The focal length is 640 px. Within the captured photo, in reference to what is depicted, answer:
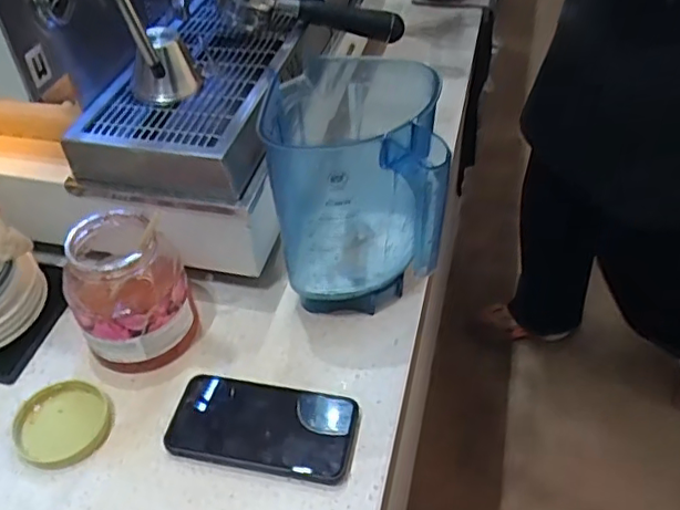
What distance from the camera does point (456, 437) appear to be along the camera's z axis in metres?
1.346

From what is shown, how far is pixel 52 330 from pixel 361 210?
346 millimetres

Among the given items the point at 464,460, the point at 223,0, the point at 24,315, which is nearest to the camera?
the point at 24,315

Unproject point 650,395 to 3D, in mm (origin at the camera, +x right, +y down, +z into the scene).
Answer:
(679, 308, 1406)

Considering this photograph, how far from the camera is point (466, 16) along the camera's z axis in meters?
1.057

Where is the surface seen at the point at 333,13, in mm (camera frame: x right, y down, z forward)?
(-7, -280, 741)

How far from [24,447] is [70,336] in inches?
4.80

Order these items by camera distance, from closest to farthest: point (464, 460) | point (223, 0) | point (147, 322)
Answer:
point (147, 322), point (223, 0), point (464, 460)

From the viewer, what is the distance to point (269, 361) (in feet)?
2.005

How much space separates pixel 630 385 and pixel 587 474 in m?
0.230

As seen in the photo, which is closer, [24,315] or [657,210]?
[24,315]

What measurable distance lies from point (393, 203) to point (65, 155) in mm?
331

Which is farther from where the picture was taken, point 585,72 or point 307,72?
point 585,72

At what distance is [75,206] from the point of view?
2.074ft

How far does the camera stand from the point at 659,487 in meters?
1.311

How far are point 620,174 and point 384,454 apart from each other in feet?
3.238

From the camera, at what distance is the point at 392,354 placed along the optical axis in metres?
0.613

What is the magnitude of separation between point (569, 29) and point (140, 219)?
2.282 ft

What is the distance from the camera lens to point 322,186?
1.675ft

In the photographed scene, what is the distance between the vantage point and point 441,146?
0.485 m

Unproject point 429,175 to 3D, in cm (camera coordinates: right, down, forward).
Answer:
(6.7, -6.0, 48.4)

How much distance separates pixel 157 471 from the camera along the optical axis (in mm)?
531

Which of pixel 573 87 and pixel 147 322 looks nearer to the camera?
pixel 147 322
